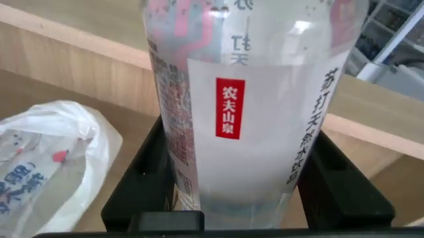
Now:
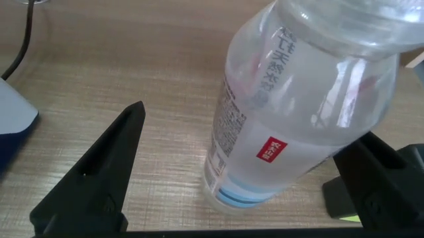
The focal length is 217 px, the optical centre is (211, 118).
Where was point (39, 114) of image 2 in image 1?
out of view
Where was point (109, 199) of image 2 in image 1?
on the gripper
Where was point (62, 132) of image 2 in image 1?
out of view
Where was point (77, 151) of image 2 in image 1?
out of view
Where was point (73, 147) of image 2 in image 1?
out of view
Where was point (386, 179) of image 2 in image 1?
on the gripper
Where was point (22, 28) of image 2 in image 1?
hidden
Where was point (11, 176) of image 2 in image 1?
out of view
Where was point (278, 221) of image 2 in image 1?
out of view
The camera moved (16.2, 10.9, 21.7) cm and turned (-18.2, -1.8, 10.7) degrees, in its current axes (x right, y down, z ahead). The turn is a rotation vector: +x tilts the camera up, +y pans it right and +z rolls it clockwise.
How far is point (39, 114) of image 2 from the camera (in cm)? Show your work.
Match in image 1: out of view, so can't triangulate
Estimated depth ≈ 22.2 cm
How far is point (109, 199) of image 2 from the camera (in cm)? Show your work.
Match in image 1: it moves with the camera, so can't triangulate
Estimated depth ≈ 7.8 cm
